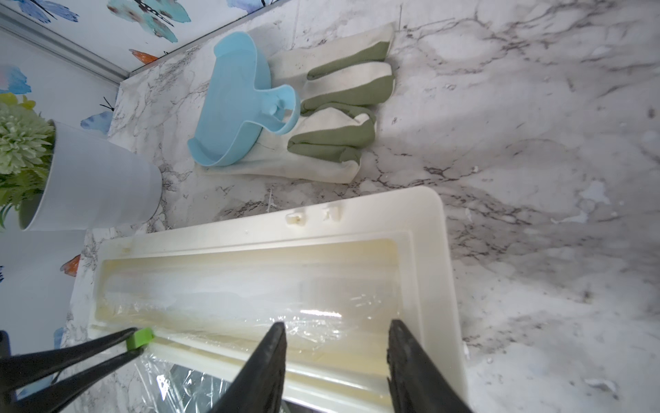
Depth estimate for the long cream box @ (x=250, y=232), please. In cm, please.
13.0 cm from the camera.
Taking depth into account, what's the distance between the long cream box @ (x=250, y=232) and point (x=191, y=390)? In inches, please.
Roughly 9.7 in in a straight line.
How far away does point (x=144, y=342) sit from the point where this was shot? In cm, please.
Maybe 15.8 cm.
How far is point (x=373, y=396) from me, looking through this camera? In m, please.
Somewhere near 0.095 m.
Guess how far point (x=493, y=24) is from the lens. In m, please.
That's 0.164 m.
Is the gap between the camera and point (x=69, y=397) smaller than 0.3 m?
yes
